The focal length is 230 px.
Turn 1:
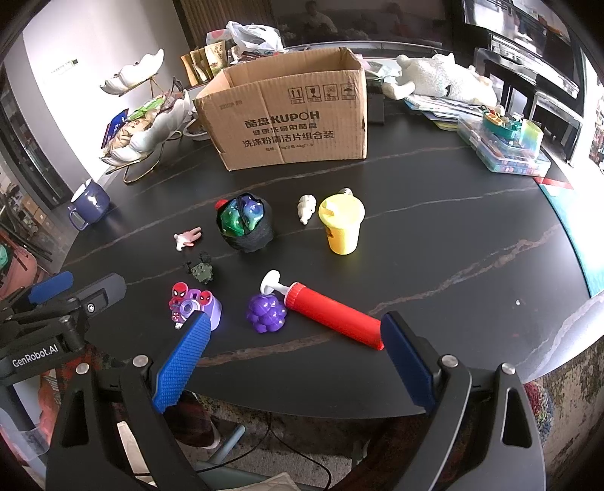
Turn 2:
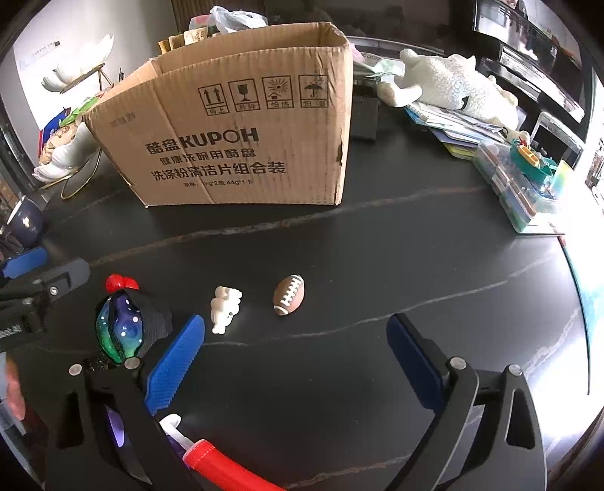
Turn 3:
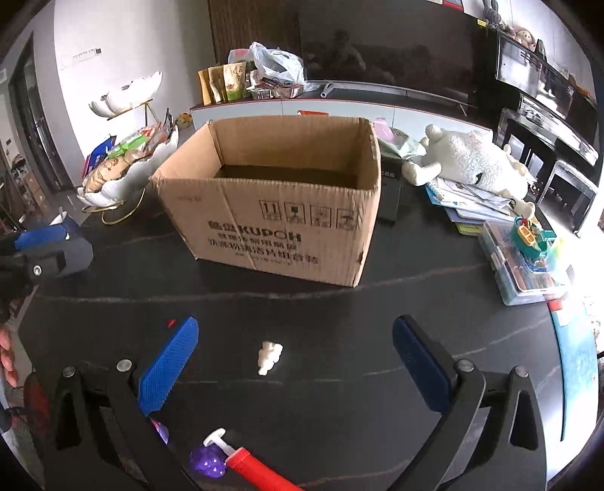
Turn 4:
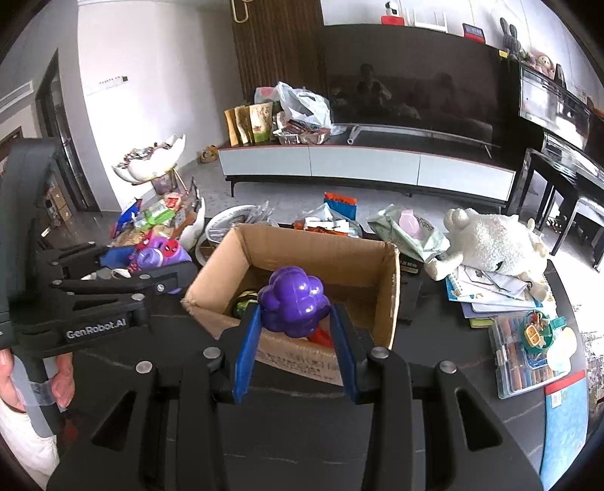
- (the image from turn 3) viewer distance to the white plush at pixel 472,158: 318 mm
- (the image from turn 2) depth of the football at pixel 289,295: 156 mm
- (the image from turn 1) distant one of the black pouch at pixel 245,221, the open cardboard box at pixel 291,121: the open cardboard box
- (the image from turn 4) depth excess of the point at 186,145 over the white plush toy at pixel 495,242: 2137 mm
